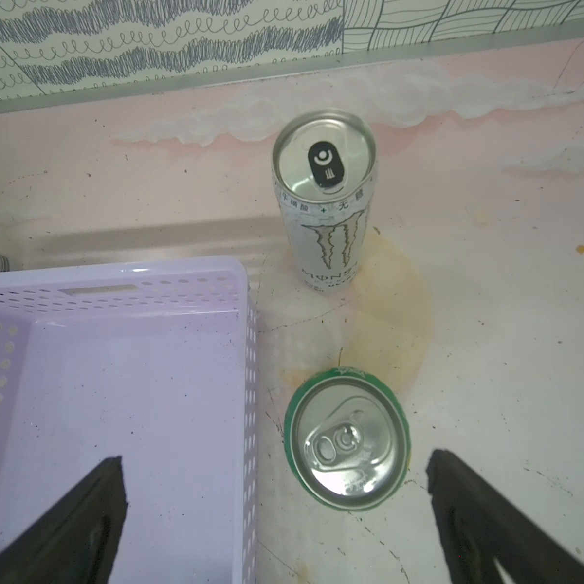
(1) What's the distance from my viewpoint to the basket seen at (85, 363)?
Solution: 31.4 centimeters.
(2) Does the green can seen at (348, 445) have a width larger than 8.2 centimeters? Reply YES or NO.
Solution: NO.
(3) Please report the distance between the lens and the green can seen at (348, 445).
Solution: 15.7 centimeters.
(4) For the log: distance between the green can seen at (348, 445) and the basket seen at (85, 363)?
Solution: 26.7 centimeters.
